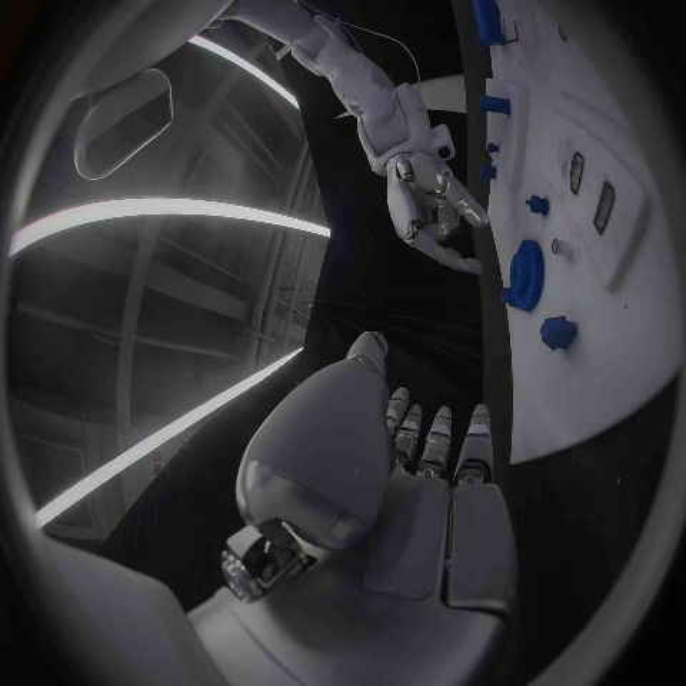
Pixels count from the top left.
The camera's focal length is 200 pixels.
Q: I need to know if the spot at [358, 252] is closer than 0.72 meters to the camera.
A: No.
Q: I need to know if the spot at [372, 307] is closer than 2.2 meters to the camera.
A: Yes.
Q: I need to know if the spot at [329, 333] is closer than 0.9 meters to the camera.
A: No.
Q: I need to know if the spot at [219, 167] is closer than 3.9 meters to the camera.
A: Yes.
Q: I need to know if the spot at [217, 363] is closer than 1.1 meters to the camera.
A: No.
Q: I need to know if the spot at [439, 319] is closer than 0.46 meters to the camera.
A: No.
